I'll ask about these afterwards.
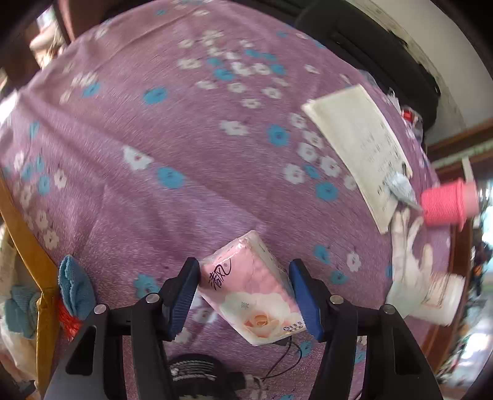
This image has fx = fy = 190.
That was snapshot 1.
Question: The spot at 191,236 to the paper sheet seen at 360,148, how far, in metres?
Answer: 0.236

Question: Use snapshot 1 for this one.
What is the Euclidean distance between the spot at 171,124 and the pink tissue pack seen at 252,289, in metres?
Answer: 0.149

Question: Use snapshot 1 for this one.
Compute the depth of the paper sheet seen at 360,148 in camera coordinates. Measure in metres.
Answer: 0.210

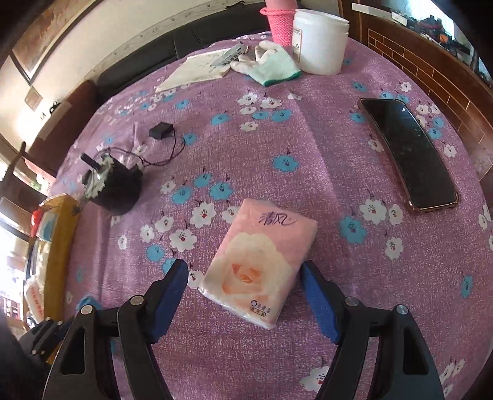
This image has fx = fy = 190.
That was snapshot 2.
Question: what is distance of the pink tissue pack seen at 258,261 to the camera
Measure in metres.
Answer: 0.112

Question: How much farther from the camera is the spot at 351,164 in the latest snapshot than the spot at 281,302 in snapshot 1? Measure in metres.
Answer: 0.048

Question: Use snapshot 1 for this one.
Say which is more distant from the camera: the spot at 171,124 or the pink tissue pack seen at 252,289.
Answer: spot at 171,124

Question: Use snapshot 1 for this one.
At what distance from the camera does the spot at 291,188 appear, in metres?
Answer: 0.172

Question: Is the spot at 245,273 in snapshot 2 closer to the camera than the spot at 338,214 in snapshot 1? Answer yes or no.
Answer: Yes.

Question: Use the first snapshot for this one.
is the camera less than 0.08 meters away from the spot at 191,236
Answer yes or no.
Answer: No.

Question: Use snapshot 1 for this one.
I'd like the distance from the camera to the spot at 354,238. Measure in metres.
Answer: 0.188

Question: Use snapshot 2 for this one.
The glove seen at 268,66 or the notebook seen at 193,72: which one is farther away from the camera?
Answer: notebook

